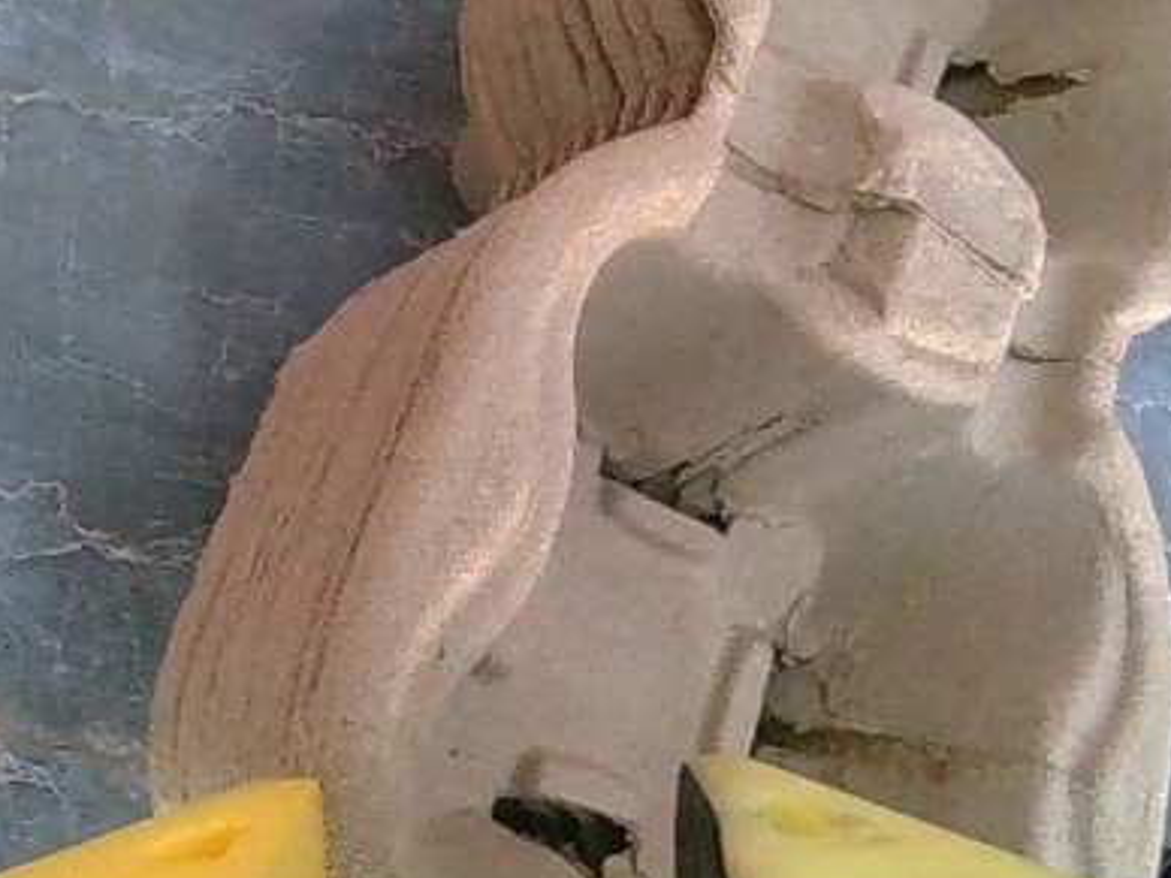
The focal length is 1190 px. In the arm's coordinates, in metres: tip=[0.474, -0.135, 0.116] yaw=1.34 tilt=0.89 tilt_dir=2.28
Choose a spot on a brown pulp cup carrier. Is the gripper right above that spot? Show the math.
Brown pulp cup carrier: pixel (873, 13)
Where the gripper would land: (128, 751)
Gap right in the picture: about 0.099 m
Gap up in the picture: about 0.119 m
Picture right, in the arm's axes = (cos(yaw), sin(yaw)) = (cos(1.34), sin(1.34)) = (0.229, 0.973)
Picture up, in the arm's axes = (-sin(yaw), cos(yaw)) = (-0.973, 0.229)
Move = gap right * picture right + gap up * picture up = 0.099 * (0.229, 0.973) + 0.119 * (-0.973, 0.229) = (-0.093, 0.124) m
New position = tip + move = (0.474, -0.135) + (-0.093, 0.124) = (0.381, -0.011) m
Distance to move = sqrt((-0.093)^2 + 0.124^2) = 0.155 m
Lined up (within 0.02 m)? 0.155 >= 0.02, so no
